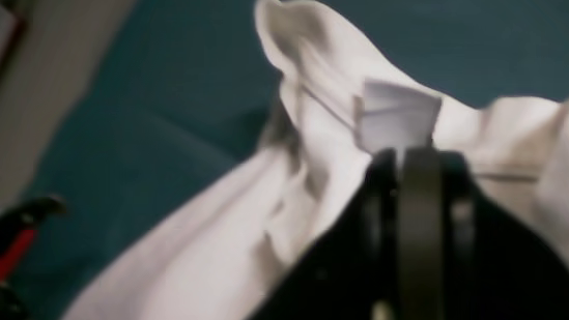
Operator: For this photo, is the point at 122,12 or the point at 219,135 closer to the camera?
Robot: The point at 219,135
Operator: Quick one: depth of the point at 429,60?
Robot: 10.4 inches
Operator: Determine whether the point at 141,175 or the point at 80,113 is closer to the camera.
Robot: The point at 141,175
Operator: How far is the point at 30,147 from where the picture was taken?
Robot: 23.4 inches
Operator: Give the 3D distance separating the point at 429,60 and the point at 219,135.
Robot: 5.9 inches
